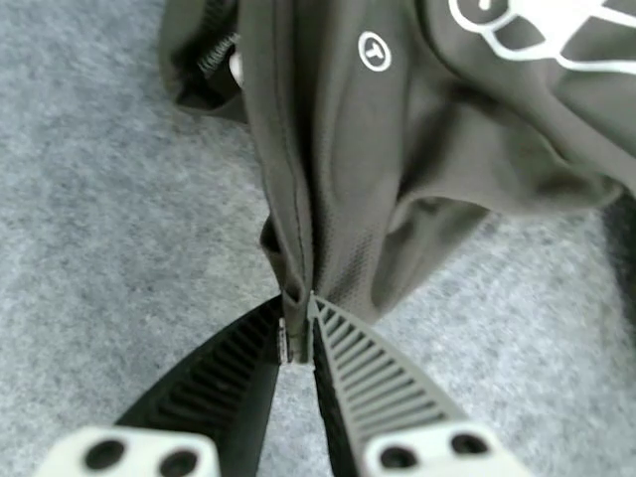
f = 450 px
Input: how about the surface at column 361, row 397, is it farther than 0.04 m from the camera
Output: yes
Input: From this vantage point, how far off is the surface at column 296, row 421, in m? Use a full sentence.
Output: Looking through the camera, the surface at column 296, row 421 is about 0.185 m away.
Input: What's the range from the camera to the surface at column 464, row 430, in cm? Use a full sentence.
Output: The surface at column 464, row 430 is at a depth of 7.7 cm.
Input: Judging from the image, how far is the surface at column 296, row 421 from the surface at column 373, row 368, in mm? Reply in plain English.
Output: Straight-line distance, the surface at column 296, row 421 to the surface at column 373, row 368: 101 mm.
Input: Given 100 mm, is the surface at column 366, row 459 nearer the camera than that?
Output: yes
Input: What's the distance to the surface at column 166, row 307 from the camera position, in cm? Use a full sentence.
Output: The surface at column 166, row 307 appears at a camera distance of 17.1 cm.
